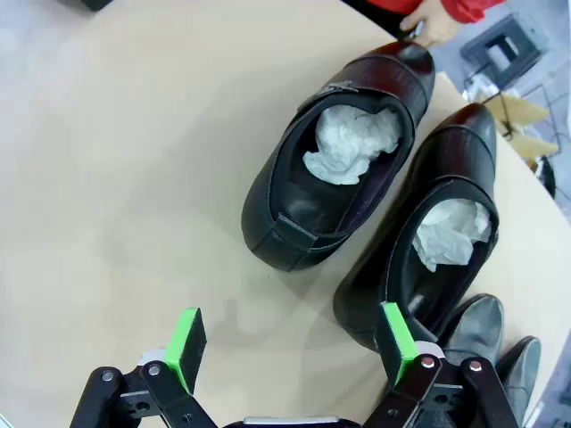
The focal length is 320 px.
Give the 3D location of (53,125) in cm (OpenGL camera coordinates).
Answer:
(-22.3, 9.2, -24.5)

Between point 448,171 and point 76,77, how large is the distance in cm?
35.1

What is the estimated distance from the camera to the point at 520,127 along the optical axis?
1.257 metres

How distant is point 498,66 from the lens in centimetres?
134.8

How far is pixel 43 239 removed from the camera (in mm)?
229

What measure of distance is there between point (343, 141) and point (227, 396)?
21.6 cm

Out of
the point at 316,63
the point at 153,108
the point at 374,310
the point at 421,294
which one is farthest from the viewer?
the point at 316,63

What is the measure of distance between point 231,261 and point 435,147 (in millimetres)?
199

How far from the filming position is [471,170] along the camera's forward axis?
218mm

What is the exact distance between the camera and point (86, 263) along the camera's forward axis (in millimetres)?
234

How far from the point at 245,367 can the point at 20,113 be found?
33.4 cm

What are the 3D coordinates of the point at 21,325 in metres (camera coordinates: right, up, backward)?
(-0.240, -0.095, -0.213)

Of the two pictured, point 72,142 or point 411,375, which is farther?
point 72,142

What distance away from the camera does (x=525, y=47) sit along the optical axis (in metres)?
1.143

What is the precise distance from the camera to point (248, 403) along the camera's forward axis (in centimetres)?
23.8

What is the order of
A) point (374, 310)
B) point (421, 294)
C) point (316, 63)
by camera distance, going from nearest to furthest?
point (374, 310), point (421, 294), point (316, 63)

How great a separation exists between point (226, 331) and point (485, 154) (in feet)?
0.905

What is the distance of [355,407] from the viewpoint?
25.0 centimetres

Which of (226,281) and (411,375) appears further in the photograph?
(226,281)

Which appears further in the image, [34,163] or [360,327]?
[34,163]

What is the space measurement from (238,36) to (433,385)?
327 mm

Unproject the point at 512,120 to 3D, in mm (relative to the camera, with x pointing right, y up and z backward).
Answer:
(1067, 469, -1205)

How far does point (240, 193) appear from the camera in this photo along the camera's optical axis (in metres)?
0.264
